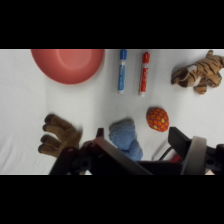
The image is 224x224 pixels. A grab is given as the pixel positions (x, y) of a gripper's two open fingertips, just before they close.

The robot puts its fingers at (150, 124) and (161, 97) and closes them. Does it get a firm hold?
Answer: No

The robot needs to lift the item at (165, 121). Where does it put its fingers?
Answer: [[146, 129], [167, 107]]

